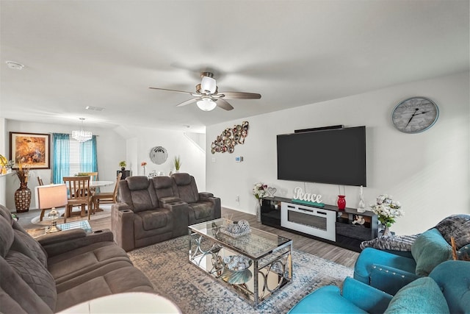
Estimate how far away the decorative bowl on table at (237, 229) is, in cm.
260.5
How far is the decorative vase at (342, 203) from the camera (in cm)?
330.5
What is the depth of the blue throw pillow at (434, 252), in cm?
148.5
